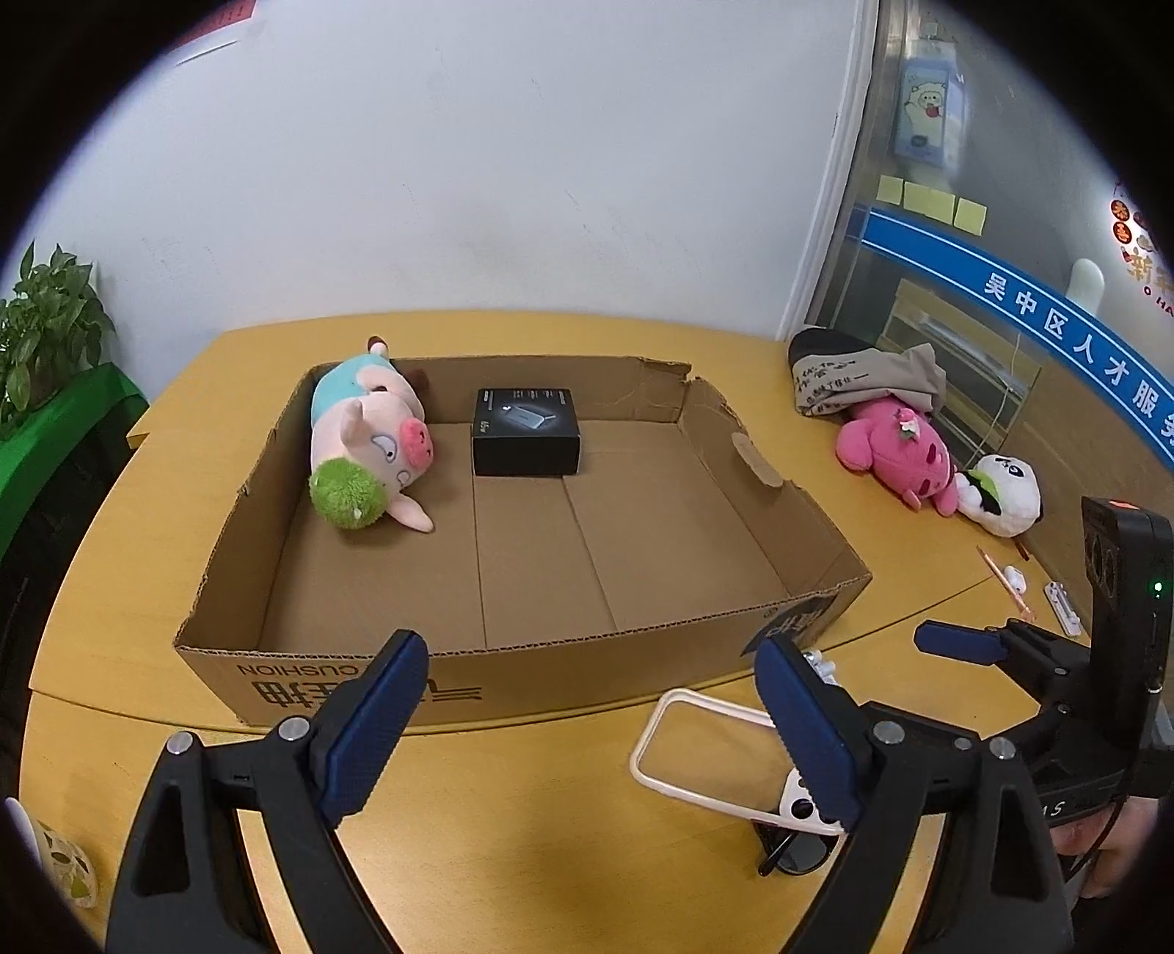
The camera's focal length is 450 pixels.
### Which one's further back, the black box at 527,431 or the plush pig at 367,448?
the black box

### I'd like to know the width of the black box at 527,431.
approximately 0.101 metres

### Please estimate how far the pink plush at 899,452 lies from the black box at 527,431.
approximately 0.506 metres

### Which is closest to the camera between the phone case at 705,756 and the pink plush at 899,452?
the phone case

